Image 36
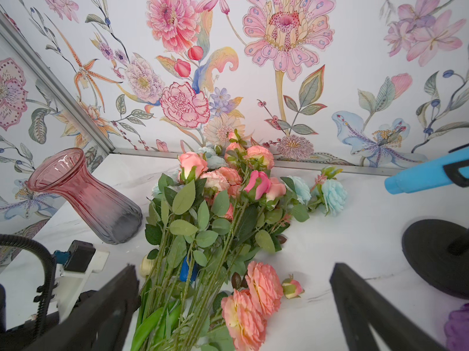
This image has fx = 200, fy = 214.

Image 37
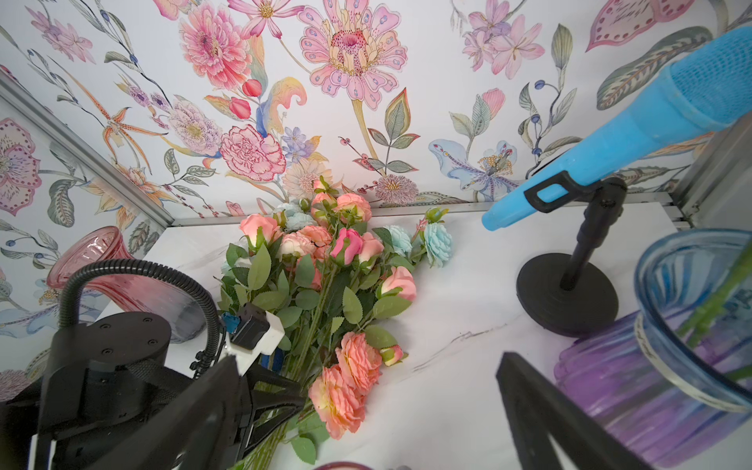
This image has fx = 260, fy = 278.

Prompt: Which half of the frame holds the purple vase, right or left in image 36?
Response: left

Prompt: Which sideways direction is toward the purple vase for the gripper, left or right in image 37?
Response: right

